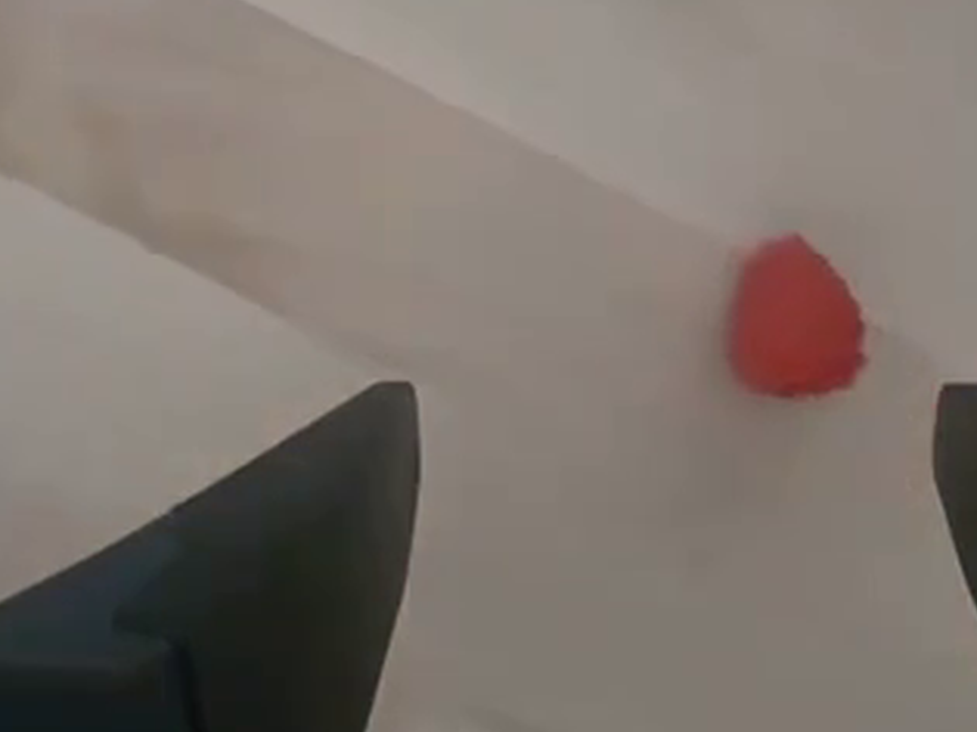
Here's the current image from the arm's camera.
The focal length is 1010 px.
**If the robot kept only the right half of the image, would the red fruit seen at x=795, y=317 still be visible?**
yes

**If only the left half of the picture were kept, would the red fruit seen at x=795, y=317 be cropped out?**
yes

